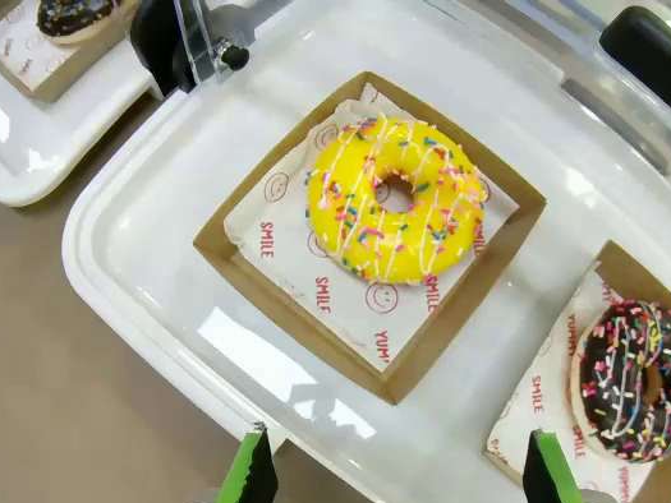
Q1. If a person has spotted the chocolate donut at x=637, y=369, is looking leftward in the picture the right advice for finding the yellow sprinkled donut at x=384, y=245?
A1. yes

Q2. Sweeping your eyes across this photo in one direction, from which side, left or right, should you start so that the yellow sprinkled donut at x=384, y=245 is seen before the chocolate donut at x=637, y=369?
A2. left

